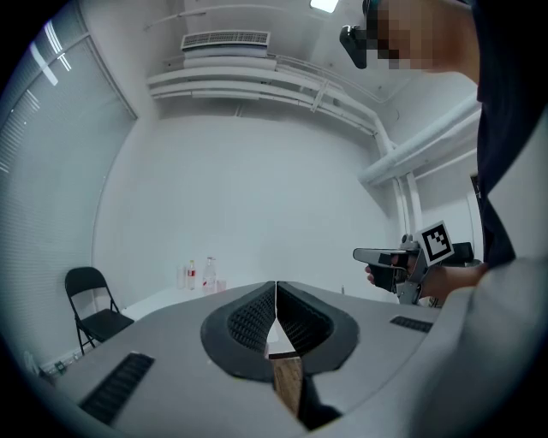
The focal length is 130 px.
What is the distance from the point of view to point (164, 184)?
103.6 centimetres

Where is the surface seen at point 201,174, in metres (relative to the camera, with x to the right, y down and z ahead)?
(-0.722, -0.438, 1.133)

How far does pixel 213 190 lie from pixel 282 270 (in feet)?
3.17

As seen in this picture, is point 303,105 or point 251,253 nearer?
point 251,253

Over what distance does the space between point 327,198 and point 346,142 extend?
1.12m

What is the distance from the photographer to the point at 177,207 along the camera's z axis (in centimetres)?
102.2

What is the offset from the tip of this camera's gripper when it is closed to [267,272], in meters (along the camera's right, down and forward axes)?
(-0.074, 0.417, 0.962)

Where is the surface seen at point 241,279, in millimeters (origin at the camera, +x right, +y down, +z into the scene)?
(-290, 517, 1017)

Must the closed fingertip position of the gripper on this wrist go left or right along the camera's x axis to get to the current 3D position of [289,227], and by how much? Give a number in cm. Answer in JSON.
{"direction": "right", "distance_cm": 12.8}

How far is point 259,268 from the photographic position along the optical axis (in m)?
1.07

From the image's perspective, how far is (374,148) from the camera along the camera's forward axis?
1.68m

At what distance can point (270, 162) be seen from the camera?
1.30 m

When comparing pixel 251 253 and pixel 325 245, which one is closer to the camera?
pixel 251 253

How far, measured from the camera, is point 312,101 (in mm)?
1187

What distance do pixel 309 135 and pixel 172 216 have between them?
1836 millimetres

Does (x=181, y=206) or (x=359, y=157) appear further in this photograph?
(x=359, y=157)

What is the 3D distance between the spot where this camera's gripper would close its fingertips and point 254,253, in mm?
1021

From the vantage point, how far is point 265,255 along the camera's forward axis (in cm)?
109.9

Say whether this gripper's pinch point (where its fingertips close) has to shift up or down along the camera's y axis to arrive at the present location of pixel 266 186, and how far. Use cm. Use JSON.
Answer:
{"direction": "up", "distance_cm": 37.1}

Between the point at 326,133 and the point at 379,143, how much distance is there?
777 mm

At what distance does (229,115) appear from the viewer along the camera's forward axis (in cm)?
135.1

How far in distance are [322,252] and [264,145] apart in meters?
1.30

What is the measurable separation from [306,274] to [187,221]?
1183mm

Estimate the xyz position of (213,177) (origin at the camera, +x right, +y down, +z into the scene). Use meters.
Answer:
(-0.595, -0.398, 1.149)

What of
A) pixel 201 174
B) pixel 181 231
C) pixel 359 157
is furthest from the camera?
pixel 359 157

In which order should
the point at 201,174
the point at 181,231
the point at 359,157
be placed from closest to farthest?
the point at 181,231 → the point at 201,174 → the point at 359,157

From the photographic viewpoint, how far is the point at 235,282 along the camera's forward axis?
3.292 feet
